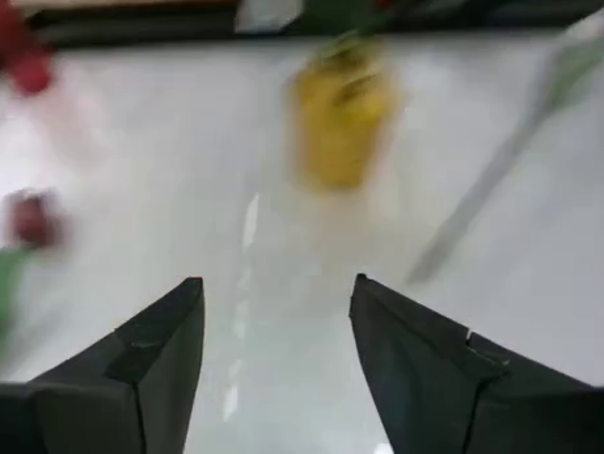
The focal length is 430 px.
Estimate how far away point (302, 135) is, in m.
0.309
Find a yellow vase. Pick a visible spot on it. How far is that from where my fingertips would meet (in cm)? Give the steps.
Where the fingertips would meet: at (280, 296), depth ~ 11.0 cm
Yellow vase: at (343, 106), depth ~ 26.7 cm
Forward = object depth - fingertip depth = 26.7 - 11.0 = 15.7 cm
Right of the fingertips ~ 5.5 cm
Down from the fingertips ~ -9.1 cm
Total distance = sqrt(forward**2 + right**2 + down**2) = sqrt(15.7**2 + 5.5**2 + (-9.1)**2) = 19.0 cm
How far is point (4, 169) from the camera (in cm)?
37.6
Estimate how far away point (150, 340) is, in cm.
7.0
